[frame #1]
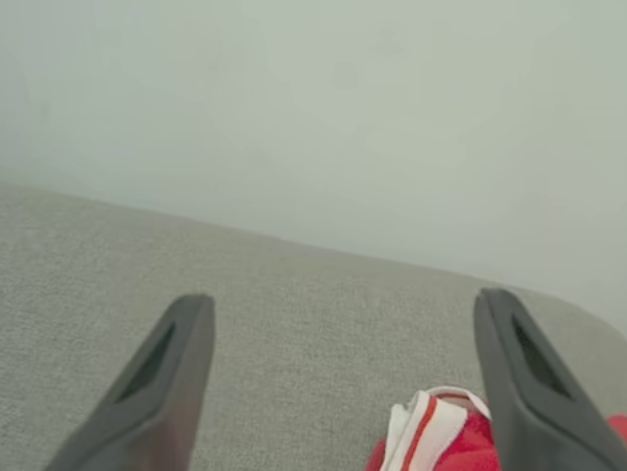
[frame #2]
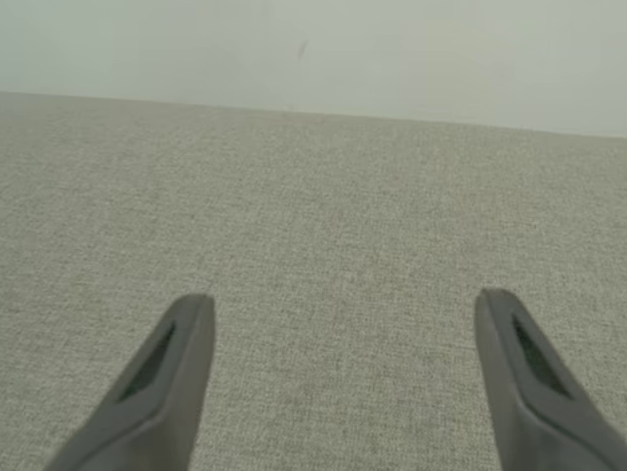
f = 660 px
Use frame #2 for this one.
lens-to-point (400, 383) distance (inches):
9
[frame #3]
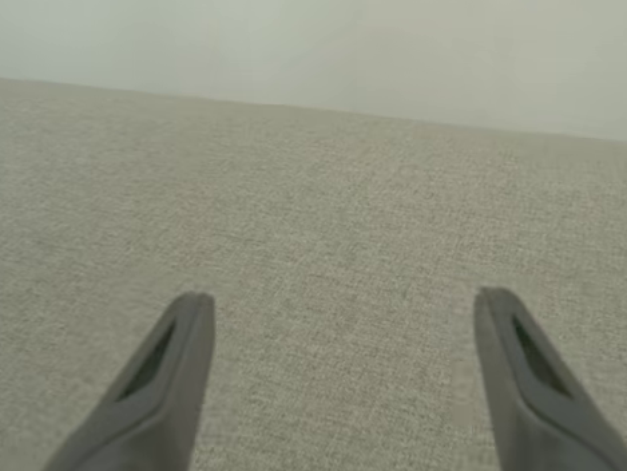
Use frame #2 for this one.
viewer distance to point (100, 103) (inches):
19
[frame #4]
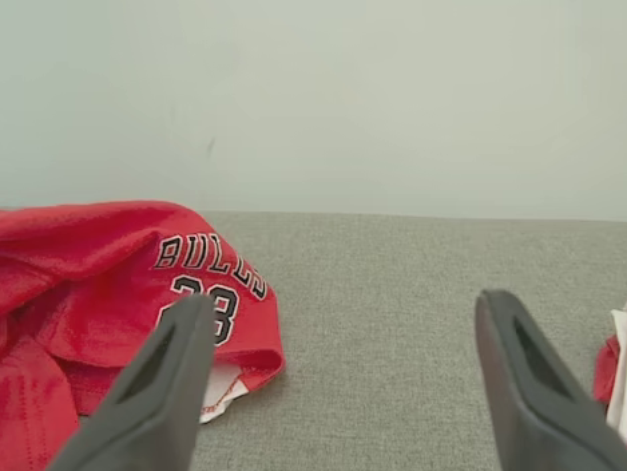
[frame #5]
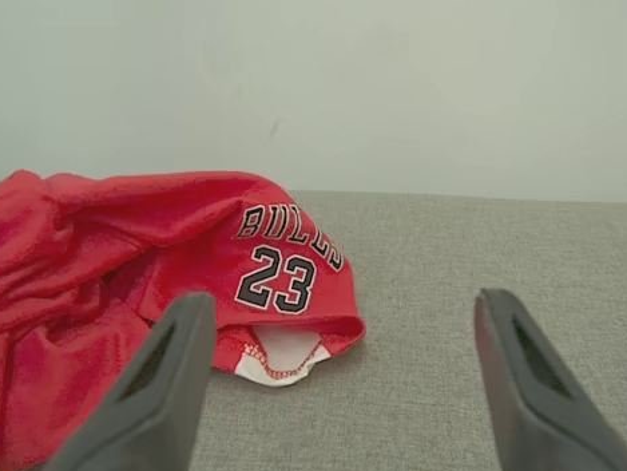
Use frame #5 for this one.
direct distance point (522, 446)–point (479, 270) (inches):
12
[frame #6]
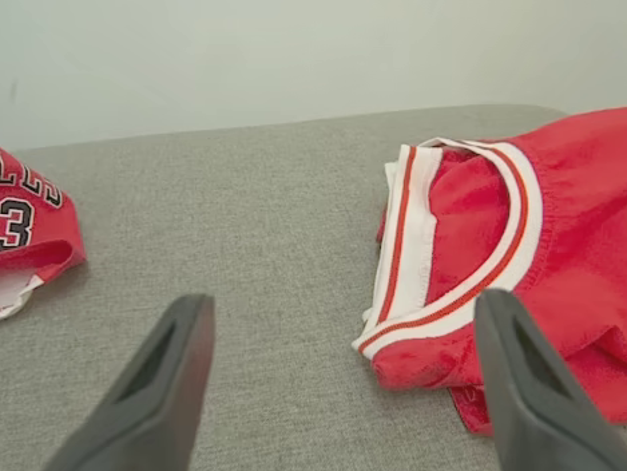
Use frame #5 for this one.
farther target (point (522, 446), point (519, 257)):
point (519, 257)
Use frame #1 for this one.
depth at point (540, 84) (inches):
22
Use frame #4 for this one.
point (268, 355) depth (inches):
11
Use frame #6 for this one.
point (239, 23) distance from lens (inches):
25
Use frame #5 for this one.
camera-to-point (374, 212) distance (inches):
18
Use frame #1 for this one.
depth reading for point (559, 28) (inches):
21
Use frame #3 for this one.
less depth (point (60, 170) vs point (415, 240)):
point (415, 240)
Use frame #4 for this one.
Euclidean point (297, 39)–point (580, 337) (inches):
15
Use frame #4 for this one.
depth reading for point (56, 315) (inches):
12
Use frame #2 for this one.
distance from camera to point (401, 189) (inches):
14
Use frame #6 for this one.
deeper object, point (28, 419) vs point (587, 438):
point (28, 419)
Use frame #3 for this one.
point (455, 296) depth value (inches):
9
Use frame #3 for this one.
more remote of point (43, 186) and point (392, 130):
point (392, 130)
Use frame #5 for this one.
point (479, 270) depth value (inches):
14
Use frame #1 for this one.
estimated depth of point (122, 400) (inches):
3
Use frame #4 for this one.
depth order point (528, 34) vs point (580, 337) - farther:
point (528, 34)
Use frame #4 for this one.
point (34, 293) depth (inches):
12
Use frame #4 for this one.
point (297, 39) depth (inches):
24
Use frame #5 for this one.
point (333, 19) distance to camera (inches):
24
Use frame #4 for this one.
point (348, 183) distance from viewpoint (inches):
26
